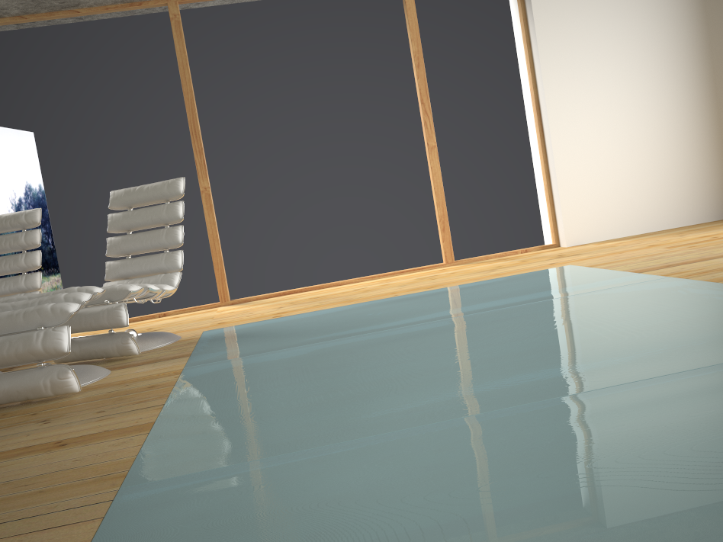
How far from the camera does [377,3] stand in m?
5.46

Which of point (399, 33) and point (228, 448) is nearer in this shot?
point (228, 448)

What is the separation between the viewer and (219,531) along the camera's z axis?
1.34 m

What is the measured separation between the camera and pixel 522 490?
1309 millimetres

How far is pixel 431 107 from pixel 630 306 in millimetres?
3166

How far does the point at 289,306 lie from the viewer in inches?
185

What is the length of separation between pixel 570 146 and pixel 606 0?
125 cm

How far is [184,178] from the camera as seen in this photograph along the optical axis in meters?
4.23

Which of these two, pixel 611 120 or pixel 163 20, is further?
pixel 611 120

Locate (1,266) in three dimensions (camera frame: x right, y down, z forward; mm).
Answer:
(-2504, -32, 4663)

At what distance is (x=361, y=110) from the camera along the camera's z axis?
5.49 metres

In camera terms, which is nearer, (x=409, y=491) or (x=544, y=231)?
(x=409, y=491)

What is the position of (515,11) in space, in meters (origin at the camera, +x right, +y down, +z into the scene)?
(1.30, -2.18, 5.63)

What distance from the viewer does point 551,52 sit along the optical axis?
18.2 ft

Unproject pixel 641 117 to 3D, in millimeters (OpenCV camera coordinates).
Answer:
(2363, -1300, 5703)

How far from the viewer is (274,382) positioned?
2.52m

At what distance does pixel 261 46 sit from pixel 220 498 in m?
4.49

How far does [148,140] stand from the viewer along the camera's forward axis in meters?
5.26

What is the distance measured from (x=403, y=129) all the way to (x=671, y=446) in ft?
14.6

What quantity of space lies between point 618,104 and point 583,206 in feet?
2.98

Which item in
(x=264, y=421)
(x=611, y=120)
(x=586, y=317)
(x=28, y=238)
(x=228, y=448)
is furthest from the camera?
(x=611, y=120)

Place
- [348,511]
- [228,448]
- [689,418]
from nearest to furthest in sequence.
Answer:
[348,511]
[689,418]
[228,448]

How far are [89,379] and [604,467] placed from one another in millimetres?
2459
